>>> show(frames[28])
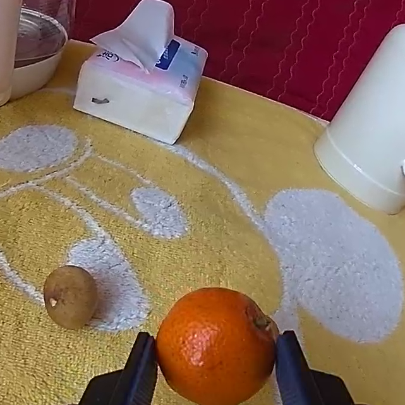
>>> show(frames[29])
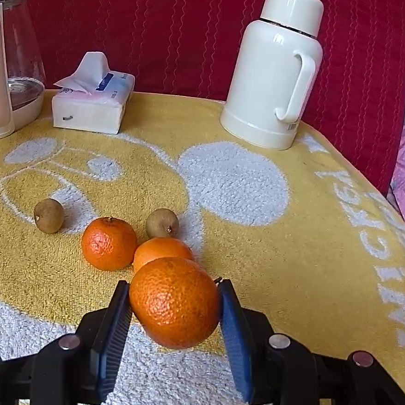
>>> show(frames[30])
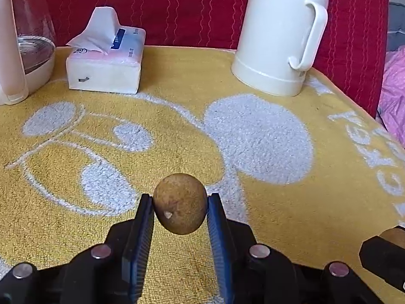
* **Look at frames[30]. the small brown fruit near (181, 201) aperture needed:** 0.024 meters.
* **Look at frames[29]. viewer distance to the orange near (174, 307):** 0.096 meters.
